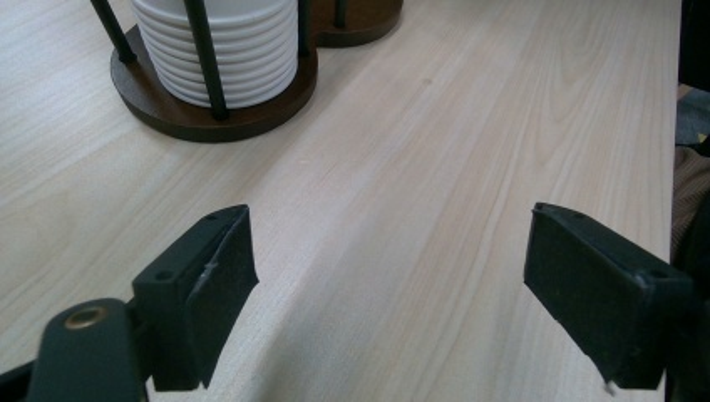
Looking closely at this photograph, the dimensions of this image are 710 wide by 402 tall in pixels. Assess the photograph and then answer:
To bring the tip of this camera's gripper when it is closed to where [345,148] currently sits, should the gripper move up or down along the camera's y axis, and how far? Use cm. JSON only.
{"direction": "up", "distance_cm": 3.4}

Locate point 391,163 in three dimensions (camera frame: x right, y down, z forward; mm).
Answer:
(19, -19, 185)

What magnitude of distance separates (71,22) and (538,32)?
1.027 feet

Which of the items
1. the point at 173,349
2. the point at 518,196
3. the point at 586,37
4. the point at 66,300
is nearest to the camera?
the point at 173,349

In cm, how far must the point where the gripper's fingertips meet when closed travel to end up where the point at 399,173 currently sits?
7.4

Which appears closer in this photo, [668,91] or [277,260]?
[277,260]

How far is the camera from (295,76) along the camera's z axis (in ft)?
0.64

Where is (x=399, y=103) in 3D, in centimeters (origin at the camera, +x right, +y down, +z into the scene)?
(2.7, -5.7, 21.0)

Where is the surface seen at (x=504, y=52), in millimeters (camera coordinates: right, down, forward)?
(106, -103, 251)

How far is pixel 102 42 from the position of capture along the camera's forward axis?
20.8 centimetres

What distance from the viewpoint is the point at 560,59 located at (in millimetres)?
255

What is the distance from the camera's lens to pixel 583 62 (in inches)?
10.10

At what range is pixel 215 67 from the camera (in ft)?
0.49

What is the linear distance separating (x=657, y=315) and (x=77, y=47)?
0.27 meters

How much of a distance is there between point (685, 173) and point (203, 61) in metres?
0.36

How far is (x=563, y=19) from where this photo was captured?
28.6 cm

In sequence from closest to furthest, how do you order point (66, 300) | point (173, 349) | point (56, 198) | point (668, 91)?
point (173, 349)
point (66, 300)
point (56, 198)
point (668, 91)

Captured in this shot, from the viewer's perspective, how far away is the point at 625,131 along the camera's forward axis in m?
0.22

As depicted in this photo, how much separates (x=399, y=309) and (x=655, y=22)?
1.118 feet

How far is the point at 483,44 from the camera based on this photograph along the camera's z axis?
0.25m

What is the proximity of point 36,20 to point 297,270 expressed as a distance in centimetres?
21.9

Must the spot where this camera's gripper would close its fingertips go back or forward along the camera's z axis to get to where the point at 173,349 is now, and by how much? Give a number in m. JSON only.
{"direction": "back", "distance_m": 0.048}

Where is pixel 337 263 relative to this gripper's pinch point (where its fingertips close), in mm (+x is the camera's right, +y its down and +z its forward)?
(-17, 20, 40)

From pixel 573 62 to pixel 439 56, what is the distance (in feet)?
0.33

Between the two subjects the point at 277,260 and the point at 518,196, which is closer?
the point at 277,260

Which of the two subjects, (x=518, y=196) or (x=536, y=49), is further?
(x=536, y=49)

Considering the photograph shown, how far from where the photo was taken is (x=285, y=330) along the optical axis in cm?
13.6
